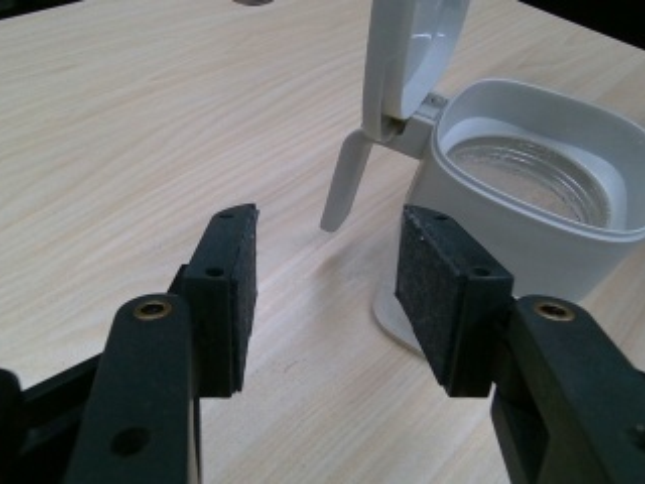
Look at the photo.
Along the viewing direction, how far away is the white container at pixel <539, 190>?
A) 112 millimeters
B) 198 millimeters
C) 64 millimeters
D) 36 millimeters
B
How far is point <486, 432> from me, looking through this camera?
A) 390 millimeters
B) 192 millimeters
B
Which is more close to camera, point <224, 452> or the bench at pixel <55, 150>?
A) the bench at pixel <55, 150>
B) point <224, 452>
B
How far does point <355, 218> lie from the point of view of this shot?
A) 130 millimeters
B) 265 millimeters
B
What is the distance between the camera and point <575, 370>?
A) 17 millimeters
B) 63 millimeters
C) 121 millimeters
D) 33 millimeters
B
